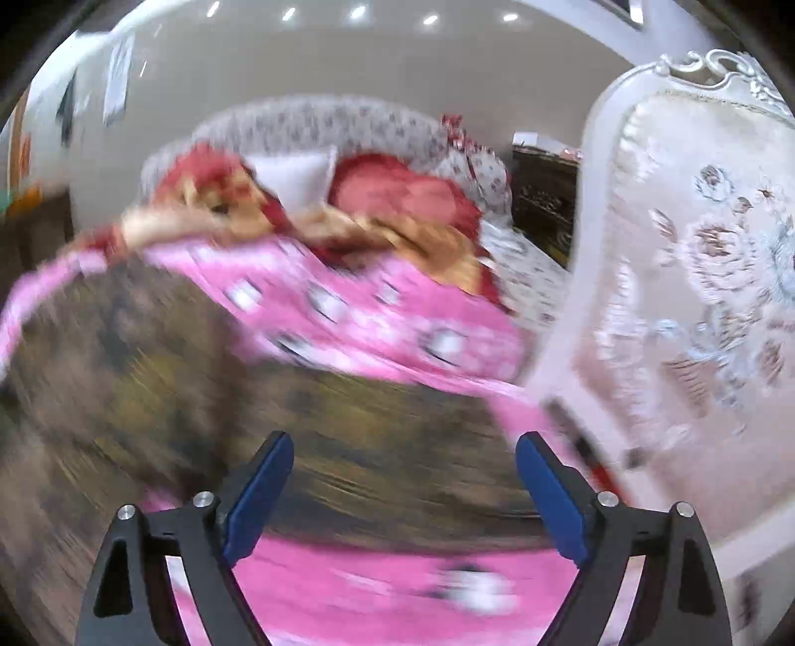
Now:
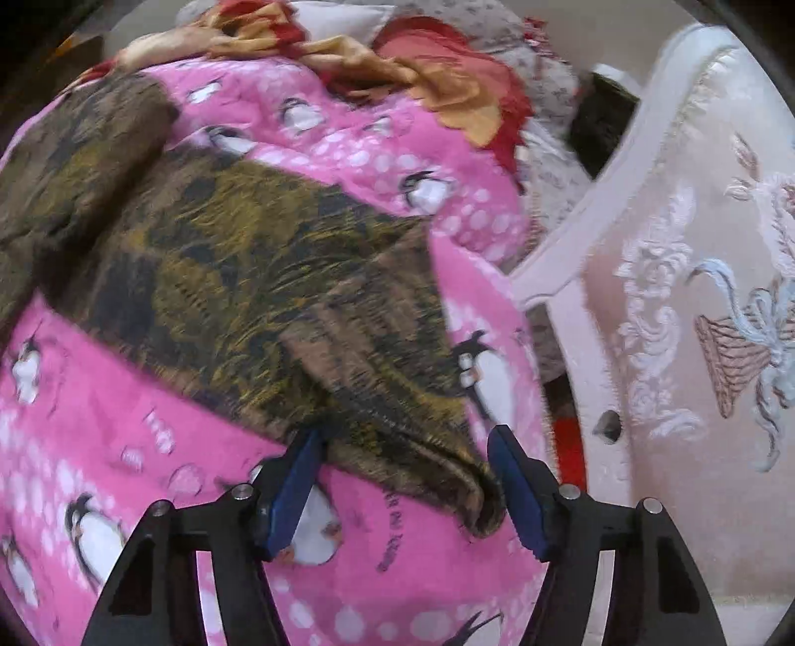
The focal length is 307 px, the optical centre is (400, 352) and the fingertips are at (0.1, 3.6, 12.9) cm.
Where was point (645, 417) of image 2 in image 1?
[651, 443]
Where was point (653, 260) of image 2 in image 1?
[621, 339]
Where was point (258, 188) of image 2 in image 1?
[356, 395]
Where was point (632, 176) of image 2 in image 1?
[589, 281]
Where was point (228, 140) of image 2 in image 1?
[292, 346]
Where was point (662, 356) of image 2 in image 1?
[648, 401]
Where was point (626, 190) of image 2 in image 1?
[587, 294]
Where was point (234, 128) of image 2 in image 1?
[288, 332]
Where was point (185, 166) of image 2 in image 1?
[277, 380]
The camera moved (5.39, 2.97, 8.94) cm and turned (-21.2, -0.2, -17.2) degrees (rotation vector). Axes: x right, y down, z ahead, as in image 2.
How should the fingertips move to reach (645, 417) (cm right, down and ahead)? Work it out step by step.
Same point in image 1: (651, 443)
Lens distortion: too large to triangulate
Depth ≈ 16.1 cm
Right of the camera ≈ 17.2 cm
Down from the camera ≈ 4.6 cm
From the fingertips = (right, down, depth) − fingertips = (17.2, 4.6, 16.1) − (0.1, 3.6, 12.9) = (17.1, 1.0, 3.2) cm
Between the fingers? no
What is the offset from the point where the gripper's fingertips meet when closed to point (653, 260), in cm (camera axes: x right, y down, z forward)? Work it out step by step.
Same point in image 1: (621, 339)
Lens distortion: too large to triangulate
Depth ≈ 15.7 cm
Right of the camera ≈ 18.2 cm
Down from the camera ≈ -6.6 cm
From the fingertips = (right, down, depth) − fingertips = (18.2, -6.6, 15.7) − (0.1, 3.6, 12.9) = (18.1, -10.2, 2.8) cm
Between the fingers? no
